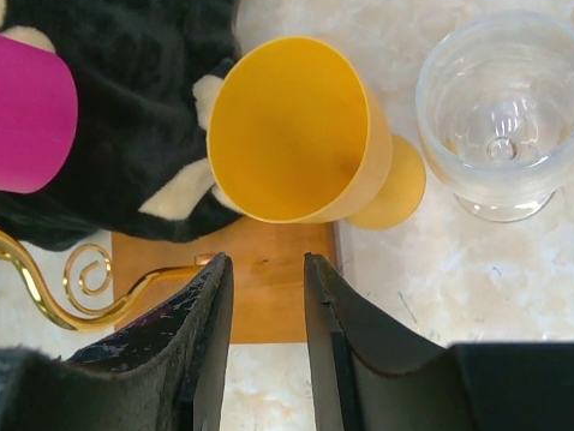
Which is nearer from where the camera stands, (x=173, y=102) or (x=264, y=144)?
(x=264, y=144)

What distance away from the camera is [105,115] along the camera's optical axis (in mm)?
318

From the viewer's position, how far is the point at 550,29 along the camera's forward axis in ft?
0.517

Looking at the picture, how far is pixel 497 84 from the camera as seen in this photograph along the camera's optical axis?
19.8 cm

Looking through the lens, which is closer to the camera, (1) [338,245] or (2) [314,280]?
(2) [314,280]

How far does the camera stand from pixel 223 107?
0.753 ft

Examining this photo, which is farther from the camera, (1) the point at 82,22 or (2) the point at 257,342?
(2) the point at 257,342

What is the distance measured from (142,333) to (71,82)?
20.4 centimetres

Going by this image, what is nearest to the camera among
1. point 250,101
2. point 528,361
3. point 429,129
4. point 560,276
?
point 528,361

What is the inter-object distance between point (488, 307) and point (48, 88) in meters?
0.298

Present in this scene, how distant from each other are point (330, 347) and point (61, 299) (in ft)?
1.544

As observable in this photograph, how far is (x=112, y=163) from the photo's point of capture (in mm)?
323

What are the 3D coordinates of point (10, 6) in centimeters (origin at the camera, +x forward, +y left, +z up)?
(29.1, 17.7, 13.4)

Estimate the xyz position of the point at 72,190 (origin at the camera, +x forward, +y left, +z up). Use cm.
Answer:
(32.7, 15.0, 1.8)

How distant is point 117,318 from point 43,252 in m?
0.264

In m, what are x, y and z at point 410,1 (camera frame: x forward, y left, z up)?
(0.356, -0.095, 0.165)

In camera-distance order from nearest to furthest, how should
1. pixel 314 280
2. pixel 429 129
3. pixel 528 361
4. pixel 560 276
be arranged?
pixel 528 361, pixel 314 280, pixel 429 129, pixel 560 276

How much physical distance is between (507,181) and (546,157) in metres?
0.016

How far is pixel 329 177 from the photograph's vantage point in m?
0.303

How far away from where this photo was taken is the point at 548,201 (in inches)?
12.14

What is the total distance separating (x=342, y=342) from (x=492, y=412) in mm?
49

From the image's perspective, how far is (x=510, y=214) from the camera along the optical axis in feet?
1.041

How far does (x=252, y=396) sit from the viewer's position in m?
0.387
